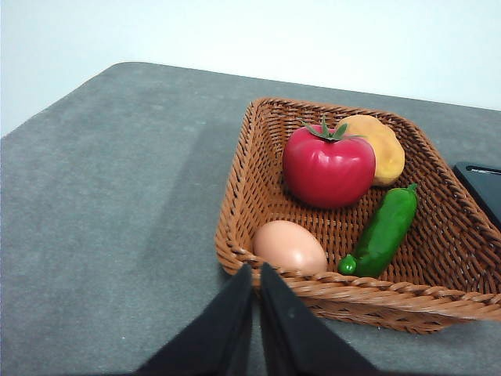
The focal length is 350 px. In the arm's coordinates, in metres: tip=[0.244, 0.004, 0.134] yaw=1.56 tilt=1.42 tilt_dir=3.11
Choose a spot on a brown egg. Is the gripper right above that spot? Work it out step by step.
Brown egg: at (290, 247)
Spot straight below the gripper: below the image
Offset right in the image ≈ 0.030 m
Offset up in the image ≈ 0.098 m
Image right, in the arm's axes = (cos(yaw), sin(yaw)) = (cos(1.56), sin(1.56)) = (0.011, 1.000)
Image up, in the arm's axes = (-sin(yaw), cos(yaw)) = (-1.000, 0.011)
Move = offset right · image right + offset up · image up = 0.030 · (0.011, 1.000) + 0.098 · (-1.000, 0.011) = (-0.098, 0.031) m
New position = tip + move = (0.244, 0.004) + (-0.098, 0.031) = (0.146, 0.035) m
Distance to move = √((-0.098)² + 0.031²) = 0.103 m
Lined up (within 0.02 m)? 0.103 ≥ 0.02, so no
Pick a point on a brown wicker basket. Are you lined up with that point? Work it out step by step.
Brown wicker basket: at (258, 132)
Spot straight below the gripper: below the image
Offset right in the image ≈ 0.008 m
Offset up in the image ≈ 0.264 m
Image right, in the arm's axes = (cos(yaw), sin(yaw)) = (cos(1.56), sin(1.56)) = (0.011, 1.000)
Image up, in the arm's axes = (-sin(yaw), cos(yaw)) = (-1.000, 0.011)
Move = offset right · image right + offset up · image up = 0.008 · (0.011, 1.000) + 0.264 · (-1.000, 0.011) = (-0.264, 0.011) m
New position = tip + move = (0.244, 0.004) + (-0.264, 0.011) = (-0.020, 0.015) m
Distance to move = √((-0.264)² + 0.011²) = 0.264 m
Lined up (within 0.02 m)? 0.264 ≥ 0.02, so no
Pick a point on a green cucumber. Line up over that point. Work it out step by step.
Green cucumber: at (383, 232)
Spot straight below the gripper: below the image
Offset right in the image ≈ 0.110 m
Offset up in the image ≈ 0.137 m
Image right, in the arm's axes = (cos(yaw), sin(yaw)) = (cos(1.56), sin(1.56)) = (0.011, 1.000)
Image up, in the arm's axes = (-sin(yaw), cos(yaw)) = (-1.000, 0.011)
Move = offset right · image right + offset up · image up = 0.110 · (0.011, 1.000) + 0.137 · (-1.000, 0.011) = (-0.136, 0.112) m
New position = tip + move = (0.244, 0.004) + (-0.136, 0.112) = (0.108, 0.116) m
Distance to move = √((-0.136)² + 0.112²) = 0.176 m
Lined up already (within 0.02 m)? 0.176 ≥ 0.02, so no
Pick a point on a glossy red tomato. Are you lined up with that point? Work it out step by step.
Glossy red tomato: at (329, 165)
Spot straight below the gripper: below the image
Offset right in the image ≈ 0.066 m
Offset up in the image ≈ 0.180 m
Image right, in the arm's axes = (cos(yaw), sin(yaw)) = (cos(1.56), sin(1.56)) = (0.011, 1.000)
Image up, in the arm's axes = (-sin(yaw), cos(yaw)) = (-1.000, 0.011)
Move = offset right · image right + offset up · image up = 0.066 · (0.011, 1.000) + 0.180 · (-1.000, 0.011) = (-0.179, 0.068) m
New position = tip + move = (0.244, 0.004) + (-0.179, 0.068) = (0.065, 0.072) m
Distance to move = √((-0.179)² + 0.068²) = 0.191 m
Lined up (within 0.02 m)? 0.191 ≥ 0.02, so no
